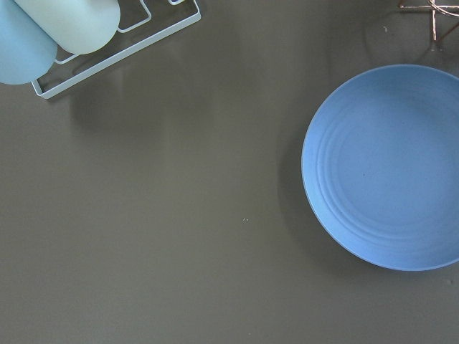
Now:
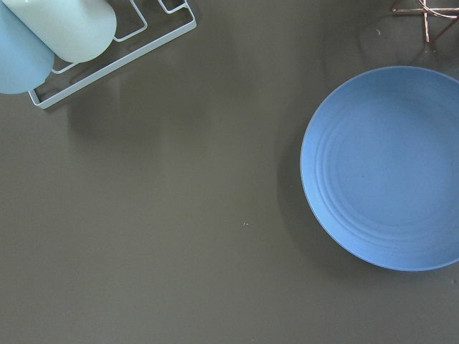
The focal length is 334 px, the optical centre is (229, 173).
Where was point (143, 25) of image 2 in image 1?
[147, 16]
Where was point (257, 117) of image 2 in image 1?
[259, 112]
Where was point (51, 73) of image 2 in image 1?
[54, 63]
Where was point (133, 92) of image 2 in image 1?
[136, 84]
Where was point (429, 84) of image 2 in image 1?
[435, 83]
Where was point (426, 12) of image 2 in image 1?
[434, 9]
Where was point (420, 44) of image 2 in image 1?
[427, 42]
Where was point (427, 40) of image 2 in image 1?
[434, 38]
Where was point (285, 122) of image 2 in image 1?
[288, 118]
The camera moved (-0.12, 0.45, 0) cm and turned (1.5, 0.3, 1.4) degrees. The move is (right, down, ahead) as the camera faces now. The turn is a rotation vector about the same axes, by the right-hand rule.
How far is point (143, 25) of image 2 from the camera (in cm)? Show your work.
Match in image 1: (147, 16)
Lens distortion: small
Corrected for the turn = (147, 16) rotated by (-1.5, -0.3, -1.4) degrees = (142, 28)
Shift in y = 28 - 25 = 3 px, too small to triangulate
Depth ≈ 42.6 cm
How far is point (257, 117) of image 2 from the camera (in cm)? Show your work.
Match in image 1: (259, 112)
Lens distortion: small
Corrected for the turn = (259, 112) rotated by (-1.5, -0.3, -1.4) degrees = (256, 120)
Shift in y = 120 - 117 = 3 px, too small to triangulate
Depth ≈ 40.7 cm
